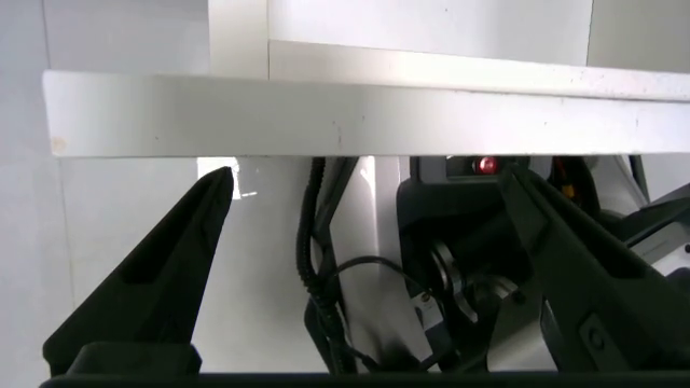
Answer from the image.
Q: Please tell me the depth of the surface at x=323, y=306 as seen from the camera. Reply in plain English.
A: Depth: 44.5cm.
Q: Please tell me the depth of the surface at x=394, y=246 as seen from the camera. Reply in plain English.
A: Depth: 42.9cm.
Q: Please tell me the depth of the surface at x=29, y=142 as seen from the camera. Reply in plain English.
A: Depth: 48.0cm.
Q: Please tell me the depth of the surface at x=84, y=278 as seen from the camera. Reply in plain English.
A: Depth: 52.7cm.
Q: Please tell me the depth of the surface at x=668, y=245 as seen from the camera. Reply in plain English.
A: Depth: 27.1cm.
